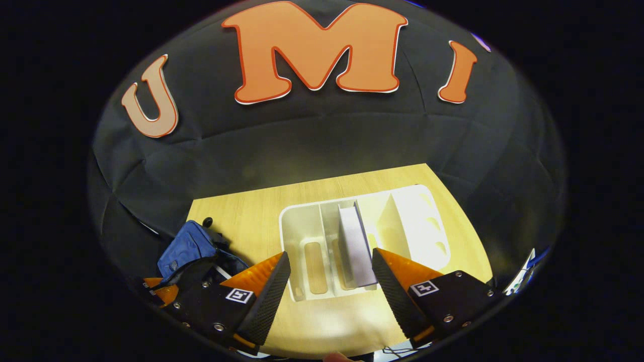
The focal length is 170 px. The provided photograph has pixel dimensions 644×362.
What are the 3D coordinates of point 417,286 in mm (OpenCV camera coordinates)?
(55, 67, 64)

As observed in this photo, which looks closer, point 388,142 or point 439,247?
point 439,247

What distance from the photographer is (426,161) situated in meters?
0.616

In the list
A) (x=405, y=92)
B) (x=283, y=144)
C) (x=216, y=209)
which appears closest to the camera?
(x=405, y=92)

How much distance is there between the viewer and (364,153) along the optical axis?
51.8cm

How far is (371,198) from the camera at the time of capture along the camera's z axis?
346 mm

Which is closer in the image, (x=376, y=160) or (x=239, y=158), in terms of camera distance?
(x=239, y=158)

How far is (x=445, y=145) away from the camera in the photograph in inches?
20.45

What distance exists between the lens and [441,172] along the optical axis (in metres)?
0.739

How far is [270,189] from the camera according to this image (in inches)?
24.08

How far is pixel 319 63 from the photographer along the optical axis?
0.225 metres

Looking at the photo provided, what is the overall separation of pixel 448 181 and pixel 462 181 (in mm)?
129

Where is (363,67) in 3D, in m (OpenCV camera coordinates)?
(0.083, -0.274, 0.238)

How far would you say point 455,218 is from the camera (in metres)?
0.456

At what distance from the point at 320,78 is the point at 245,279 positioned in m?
0.366

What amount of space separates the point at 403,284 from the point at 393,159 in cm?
57.8

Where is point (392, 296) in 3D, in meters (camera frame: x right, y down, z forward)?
(0.048, 0.087, 0.078)

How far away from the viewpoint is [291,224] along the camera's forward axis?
0.356 m

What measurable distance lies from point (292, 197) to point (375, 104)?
43.7 centimetres

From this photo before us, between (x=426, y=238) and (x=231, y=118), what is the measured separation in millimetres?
535

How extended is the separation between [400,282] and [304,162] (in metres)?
0.476

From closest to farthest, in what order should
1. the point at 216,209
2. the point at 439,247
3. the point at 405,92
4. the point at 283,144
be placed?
the point at 439,247, the point at 405,92, the point at 283,144, the point at 216,209
